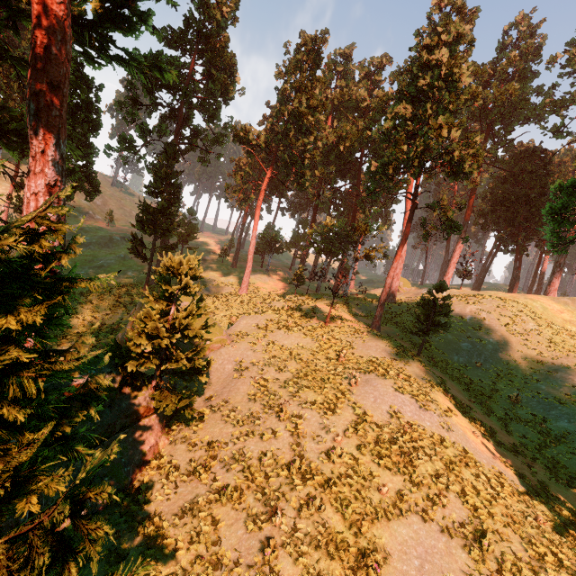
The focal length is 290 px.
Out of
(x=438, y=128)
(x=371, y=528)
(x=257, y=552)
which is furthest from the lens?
(x=438, y=128)

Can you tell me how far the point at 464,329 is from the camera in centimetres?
2752

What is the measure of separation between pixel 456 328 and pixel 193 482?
2620 cm

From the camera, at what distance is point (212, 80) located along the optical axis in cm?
3291

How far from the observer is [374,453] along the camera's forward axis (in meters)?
11.8

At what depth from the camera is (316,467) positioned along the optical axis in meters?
11.2

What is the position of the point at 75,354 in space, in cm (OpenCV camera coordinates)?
(-326, 101, 441)

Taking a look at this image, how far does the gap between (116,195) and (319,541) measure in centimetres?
8633

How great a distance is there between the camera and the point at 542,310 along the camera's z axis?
30.3m

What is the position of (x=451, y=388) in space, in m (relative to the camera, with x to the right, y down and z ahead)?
(11.40, 7.00, 20.09)

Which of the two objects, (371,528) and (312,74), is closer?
(371,528)

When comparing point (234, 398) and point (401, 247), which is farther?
point (401, 247)

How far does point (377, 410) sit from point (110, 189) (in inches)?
3439

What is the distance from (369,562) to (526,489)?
30.6 ft

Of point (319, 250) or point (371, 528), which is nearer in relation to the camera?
point (371, 528)

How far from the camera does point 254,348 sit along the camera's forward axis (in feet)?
61.9

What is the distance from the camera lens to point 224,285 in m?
37.3

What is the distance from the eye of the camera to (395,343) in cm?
2097

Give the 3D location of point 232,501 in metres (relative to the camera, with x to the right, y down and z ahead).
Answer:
(-1.95, 7.51, 10.12)

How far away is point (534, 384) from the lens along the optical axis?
22.1 m

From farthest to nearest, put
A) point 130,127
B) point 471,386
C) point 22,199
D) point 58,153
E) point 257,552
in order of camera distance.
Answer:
point 130,127 > point 22,199 > point 471,386 > point 58,153 > point 257,552

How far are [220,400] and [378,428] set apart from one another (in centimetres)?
798

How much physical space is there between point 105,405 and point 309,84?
35.0m
